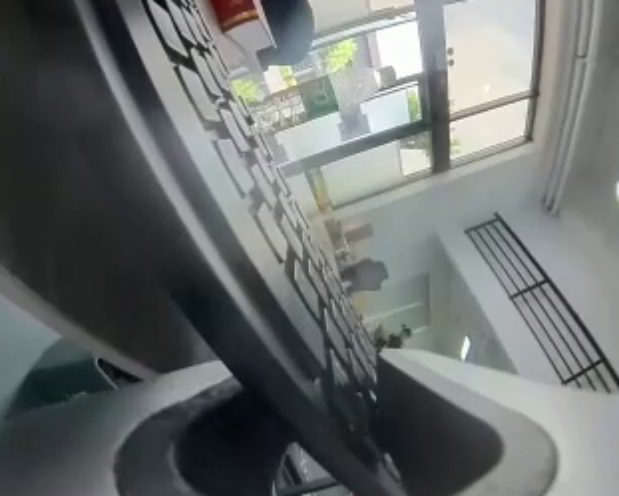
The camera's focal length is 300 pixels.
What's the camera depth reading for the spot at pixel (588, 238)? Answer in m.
about 3.81 metres

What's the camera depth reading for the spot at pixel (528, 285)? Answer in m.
about 3.83 metres

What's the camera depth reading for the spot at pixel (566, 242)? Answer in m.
about 3.93 metres

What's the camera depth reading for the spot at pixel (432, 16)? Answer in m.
about 2.71 metres

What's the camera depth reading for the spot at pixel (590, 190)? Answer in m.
about 3.96 metres

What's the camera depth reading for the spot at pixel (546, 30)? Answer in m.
about 2.77 metres

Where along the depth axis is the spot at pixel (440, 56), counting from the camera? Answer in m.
about 3.05 metres

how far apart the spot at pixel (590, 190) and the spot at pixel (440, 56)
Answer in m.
about 3.74 metres

